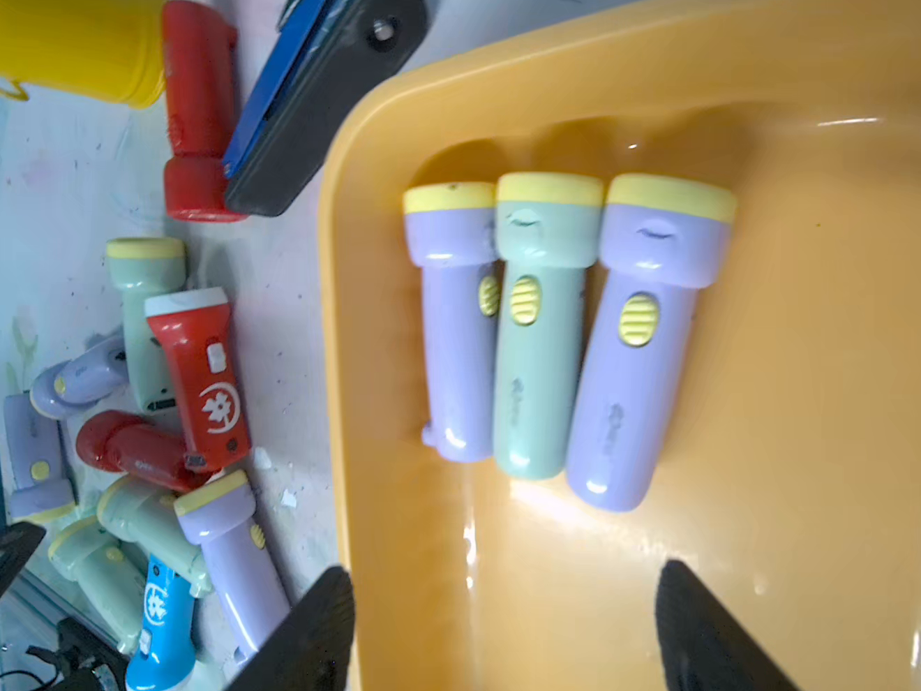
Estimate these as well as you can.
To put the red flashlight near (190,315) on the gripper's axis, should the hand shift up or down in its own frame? To aim directly at the red flashlight near (190,315), the end effector must shift, in its own frame, down.
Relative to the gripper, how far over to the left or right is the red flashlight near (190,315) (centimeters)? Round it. My estimate is 20 cm left.
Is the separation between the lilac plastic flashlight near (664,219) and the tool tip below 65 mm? No.
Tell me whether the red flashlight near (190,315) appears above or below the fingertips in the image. The red flashlight near (190,315) appears above the fingertips in the image.
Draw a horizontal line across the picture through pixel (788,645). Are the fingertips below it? No.
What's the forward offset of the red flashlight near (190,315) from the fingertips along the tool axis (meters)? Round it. 0.22 m.
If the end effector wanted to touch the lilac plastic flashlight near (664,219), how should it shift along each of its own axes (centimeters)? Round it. Shift 6 cm right, 4 cm up and 10 cm forward.
